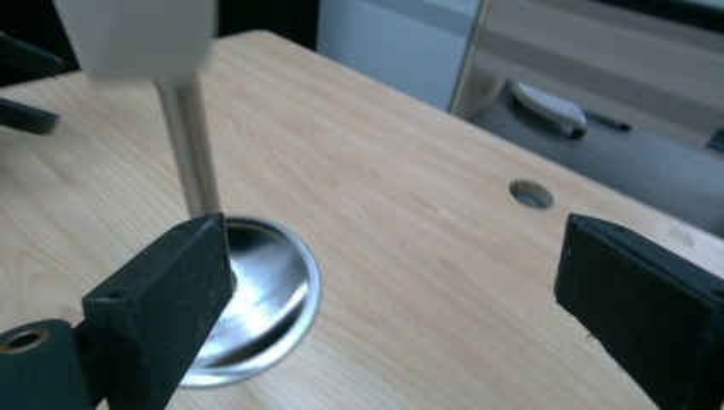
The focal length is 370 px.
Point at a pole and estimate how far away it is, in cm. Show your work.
Pixel: (192, 154)
Endpoints: (173, 149), (209, 140)
Size in pixels = sqrt((209 - 173)^2 + (149 - 140)^2) = 37 px
Actual size ≈ 1.8 cm
Distance = focal length * actual size / size in pixels = 370 * 1.8 / 37 = 18.0 cm
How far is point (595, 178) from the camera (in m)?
1.564
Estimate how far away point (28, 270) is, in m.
0.269
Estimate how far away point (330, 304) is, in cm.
28.0
